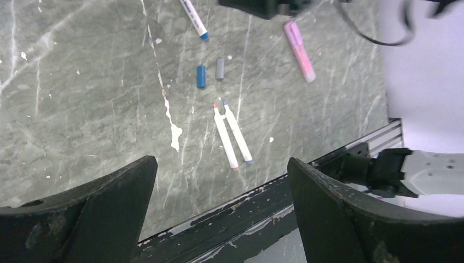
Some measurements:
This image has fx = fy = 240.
> gripper has to go right for the pink highlighter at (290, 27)?
1: Yes 2: No
1
> Tell me the along-axis distance from the gripper's tips to the pink highlighter.
1: 332 millimeters 2: 724 millimeters
1
